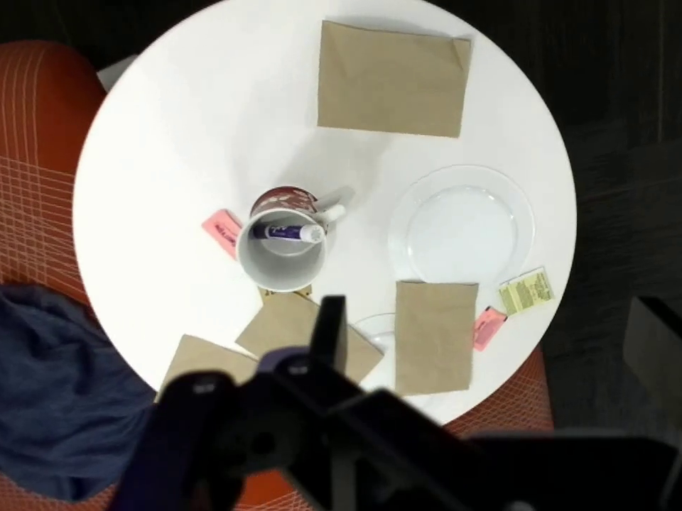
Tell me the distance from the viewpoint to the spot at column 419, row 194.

63.0cm

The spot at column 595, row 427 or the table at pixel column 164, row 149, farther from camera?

the spot at column 595, row 427

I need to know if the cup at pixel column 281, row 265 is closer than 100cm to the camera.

yes

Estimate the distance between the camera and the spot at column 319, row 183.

61.9cm

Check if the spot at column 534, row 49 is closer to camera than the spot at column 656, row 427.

yes

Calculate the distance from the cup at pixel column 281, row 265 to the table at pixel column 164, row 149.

18.0cm

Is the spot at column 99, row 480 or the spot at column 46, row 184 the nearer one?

the spot at column 46, row 184

